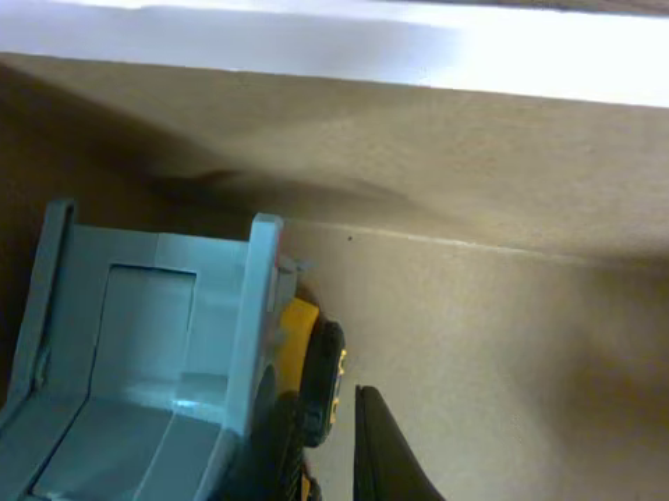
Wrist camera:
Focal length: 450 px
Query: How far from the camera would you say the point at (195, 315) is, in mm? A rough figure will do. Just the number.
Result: 83
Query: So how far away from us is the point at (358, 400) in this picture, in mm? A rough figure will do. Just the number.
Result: 86
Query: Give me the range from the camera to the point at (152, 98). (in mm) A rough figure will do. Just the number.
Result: 71
